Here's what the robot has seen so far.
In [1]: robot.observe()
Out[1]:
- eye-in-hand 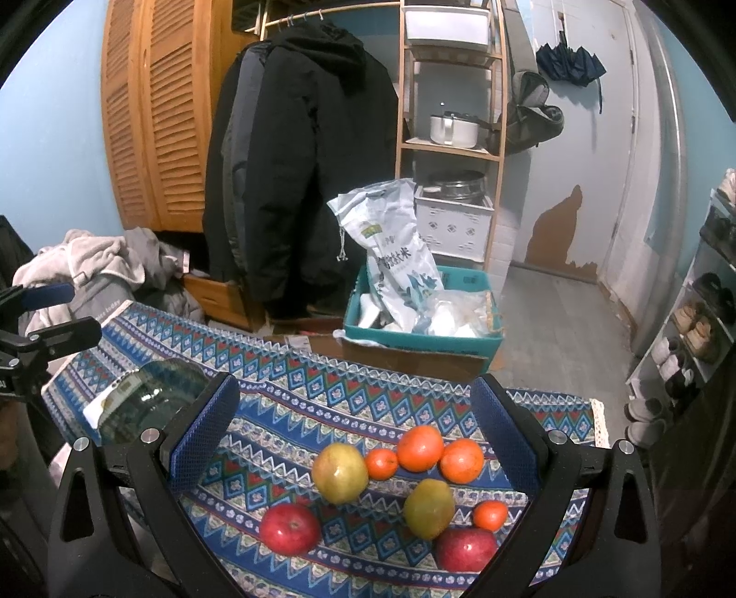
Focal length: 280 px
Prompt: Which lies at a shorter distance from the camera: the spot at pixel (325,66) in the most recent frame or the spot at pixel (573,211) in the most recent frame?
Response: spot at pixel (325,66) in the most recent frame

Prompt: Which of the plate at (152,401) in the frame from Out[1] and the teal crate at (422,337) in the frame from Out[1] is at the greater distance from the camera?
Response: teal crate

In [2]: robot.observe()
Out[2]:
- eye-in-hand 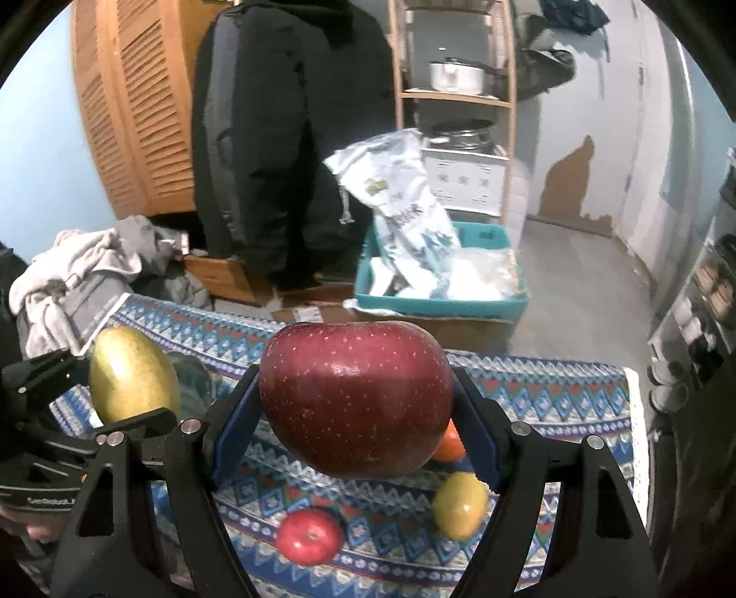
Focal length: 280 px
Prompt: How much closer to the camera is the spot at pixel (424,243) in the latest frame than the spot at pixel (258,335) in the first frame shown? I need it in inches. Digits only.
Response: 20.5

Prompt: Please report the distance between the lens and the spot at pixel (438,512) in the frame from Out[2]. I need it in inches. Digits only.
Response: 9.0

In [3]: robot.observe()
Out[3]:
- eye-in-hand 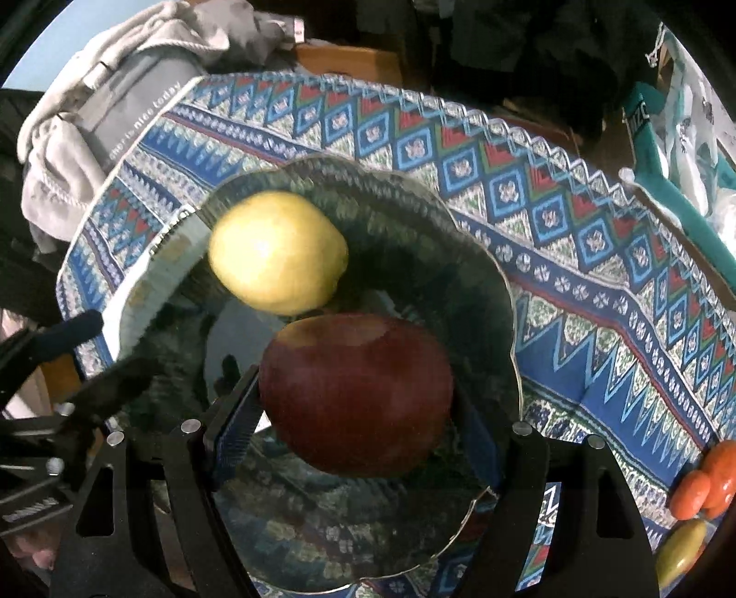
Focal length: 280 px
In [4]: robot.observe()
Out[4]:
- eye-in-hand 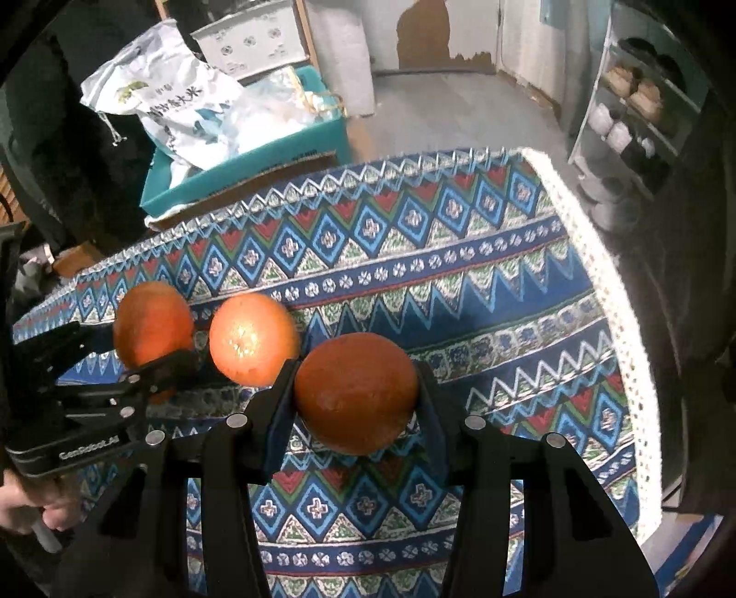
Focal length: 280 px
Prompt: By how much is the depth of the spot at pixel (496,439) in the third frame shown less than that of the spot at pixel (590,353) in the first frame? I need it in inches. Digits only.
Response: 34.1

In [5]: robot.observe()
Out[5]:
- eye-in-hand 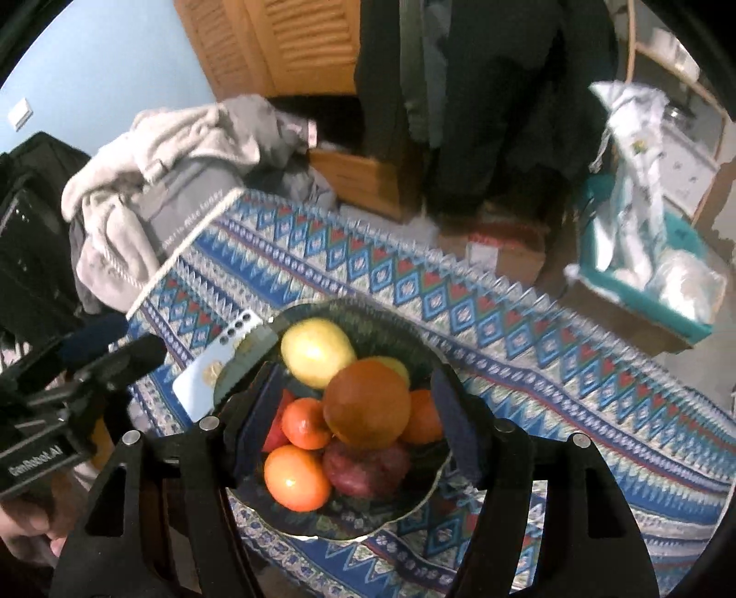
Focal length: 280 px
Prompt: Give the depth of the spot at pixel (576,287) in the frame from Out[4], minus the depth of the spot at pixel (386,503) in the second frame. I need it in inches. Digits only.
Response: -4.0

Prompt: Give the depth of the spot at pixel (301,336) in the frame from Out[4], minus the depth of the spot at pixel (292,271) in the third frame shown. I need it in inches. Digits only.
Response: 2.8

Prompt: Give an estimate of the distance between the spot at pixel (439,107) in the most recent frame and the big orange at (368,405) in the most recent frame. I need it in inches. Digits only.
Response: 17.7

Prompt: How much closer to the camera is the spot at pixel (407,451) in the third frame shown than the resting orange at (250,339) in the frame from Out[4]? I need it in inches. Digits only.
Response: 3.2

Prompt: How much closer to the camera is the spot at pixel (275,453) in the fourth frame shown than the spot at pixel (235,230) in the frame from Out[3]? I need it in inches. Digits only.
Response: 2.6

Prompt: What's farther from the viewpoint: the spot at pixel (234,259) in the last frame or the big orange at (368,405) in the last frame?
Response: spot at pixel (234,259) in the last frame

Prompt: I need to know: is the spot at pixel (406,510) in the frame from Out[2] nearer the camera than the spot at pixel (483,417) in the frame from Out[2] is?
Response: no

